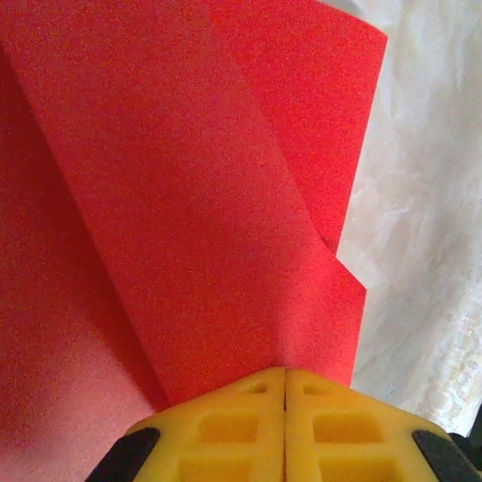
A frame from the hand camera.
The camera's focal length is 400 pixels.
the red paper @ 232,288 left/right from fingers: left by 11 mm
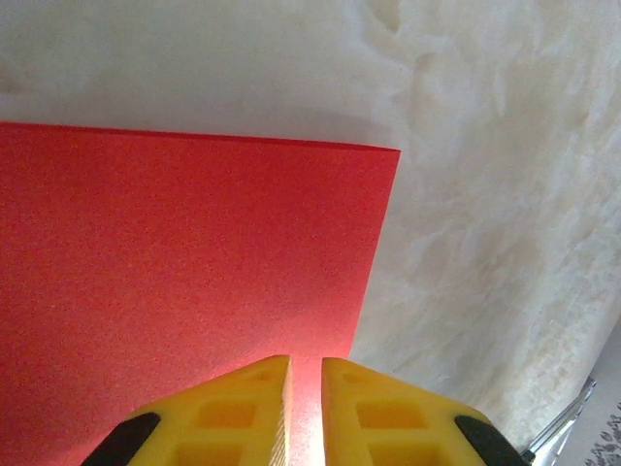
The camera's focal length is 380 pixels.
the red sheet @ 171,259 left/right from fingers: left by 30 mm
